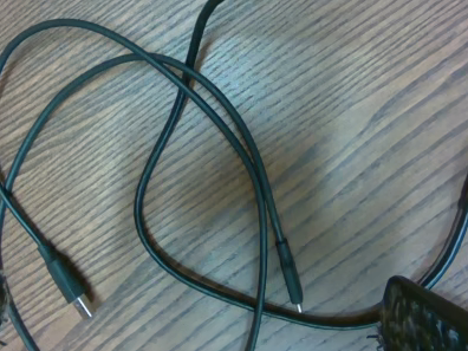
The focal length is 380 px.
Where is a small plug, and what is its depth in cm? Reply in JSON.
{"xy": [60, 268], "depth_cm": 21.8}
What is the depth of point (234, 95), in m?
0.21
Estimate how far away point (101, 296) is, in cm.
22.2
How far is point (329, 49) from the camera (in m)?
0.20
